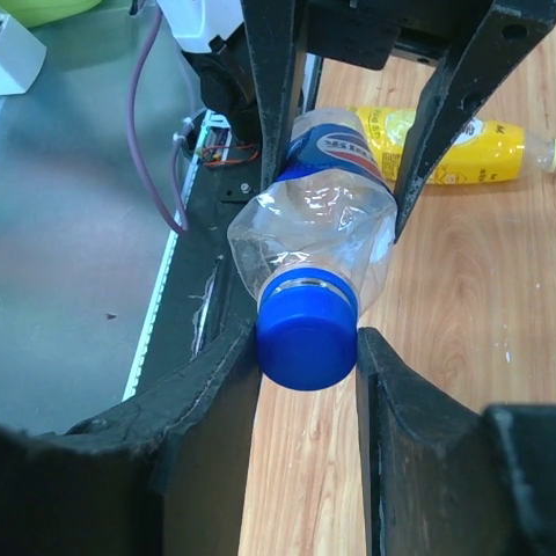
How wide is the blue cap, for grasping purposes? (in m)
0.027
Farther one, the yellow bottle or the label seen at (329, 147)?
yellow bottle
